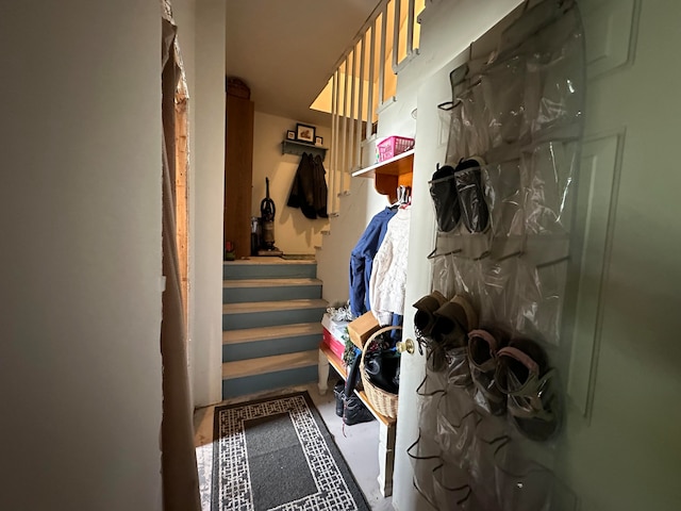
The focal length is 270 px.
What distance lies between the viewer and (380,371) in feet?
4.44

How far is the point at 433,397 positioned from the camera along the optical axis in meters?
0.91

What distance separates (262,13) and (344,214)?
1631 mm

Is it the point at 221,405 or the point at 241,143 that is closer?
the point at 221,405

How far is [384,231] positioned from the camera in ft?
5.45

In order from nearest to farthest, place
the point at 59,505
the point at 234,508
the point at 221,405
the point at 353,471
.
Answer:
the point at 59,505, the point at 234,508, the point at 353,471, the point at 221,405

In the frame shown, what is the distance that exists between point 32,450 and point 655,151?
916 mm

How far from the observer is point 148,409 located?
0.61 metres

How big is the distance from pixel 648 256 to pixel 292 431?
1888 mm

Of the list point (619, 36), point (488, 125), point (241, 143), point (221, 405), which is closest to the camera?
point (619, 36)

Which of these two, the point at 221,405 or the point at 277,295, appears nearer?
the point at 221,405

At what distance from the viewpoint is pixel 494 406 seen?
2.24 feet

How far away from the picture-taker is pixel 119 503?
18.7 inches

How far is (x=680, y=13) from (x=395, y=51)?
1.47 meters

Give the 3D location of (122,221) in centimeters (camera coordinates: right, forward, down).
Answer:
(-39, 49, -6)

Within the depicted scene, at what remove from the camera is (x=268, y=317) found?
2424 millimetres

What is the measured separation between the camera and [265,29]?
2203 mm

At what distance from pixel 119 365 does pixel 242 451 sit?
4.69 feet

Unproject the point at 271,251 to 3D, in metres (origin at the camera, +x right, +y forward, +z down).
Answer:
(-0.92, 3.67, -0.05)

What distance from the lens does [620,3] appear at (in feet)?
1.59

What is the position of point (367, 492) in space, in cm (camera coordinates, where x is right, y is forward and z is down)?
(14, 137, 119)

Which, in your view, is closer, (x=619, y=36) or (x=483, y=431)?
(x=619, y=36)

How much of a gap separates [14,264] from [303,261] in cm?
275
